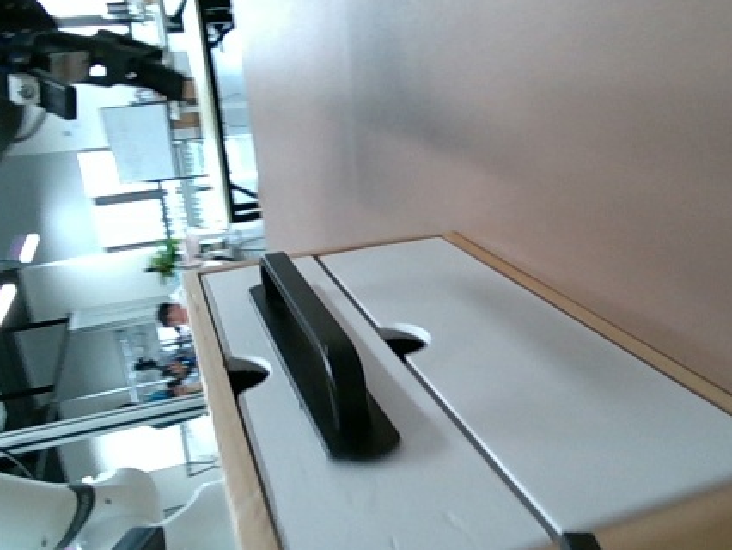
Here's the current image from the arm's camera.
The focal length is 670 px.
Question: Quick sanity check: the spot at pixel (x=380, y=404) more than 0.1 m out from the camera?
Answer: yes

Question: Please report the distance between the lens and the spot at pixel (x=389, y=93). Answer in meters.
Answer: Roughly 0.611 m.

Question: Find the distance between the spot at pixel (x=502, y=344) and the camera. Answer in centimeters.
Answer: 32.1 cm or so.

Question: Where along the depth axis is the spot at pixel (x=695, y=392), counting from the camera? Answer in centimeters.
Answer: Looks like 26.5 cm.

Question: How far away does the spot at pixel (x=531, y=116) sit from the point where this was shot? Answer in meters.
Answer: 0.387 m or so.

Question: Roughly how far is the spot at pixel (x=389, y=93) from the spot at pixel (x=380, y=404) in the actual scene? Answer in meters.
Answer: Just about 0.401 m.

